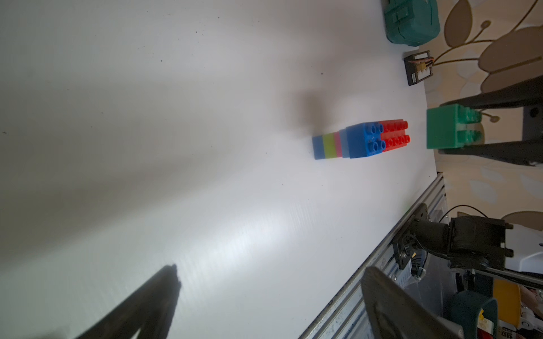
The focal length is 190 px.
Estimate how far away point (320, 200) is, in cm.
28.2
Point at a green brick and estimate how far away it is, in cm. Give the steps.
Location: (443, 126)
Edges: (426, 127), (474, 125)
Size in pixels = sqrt((474 - 426)**2 + (127 - 125)**2) = 48 px
Real size ~ 4.3 cm
Depth = focal length * real size / size in pixels = 190 * 4.3 / 48 = 17.0 cm
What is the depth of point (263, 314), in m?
0.220
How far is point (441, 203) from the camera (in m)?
0.601
